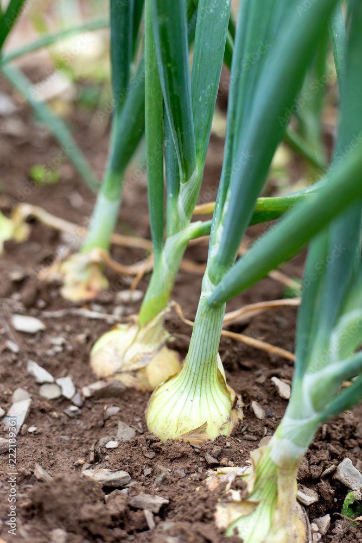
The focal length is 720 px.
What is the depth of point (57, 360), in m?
0.57
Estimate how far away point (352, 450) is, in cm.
49.8
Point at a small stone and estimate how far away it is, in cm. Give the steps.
Pixel: (109, 477)
Opposite edges: (83, 472), (130, 480)
Apparent size = √((130 − 83)² + (480 − 472)²) = 48 px
True size ≈ 3.0 cm
Distance = focal length × true size / apparent size = 720 × 3.0 / 48 = 45.0 cm
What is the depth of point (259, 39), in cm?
38.6
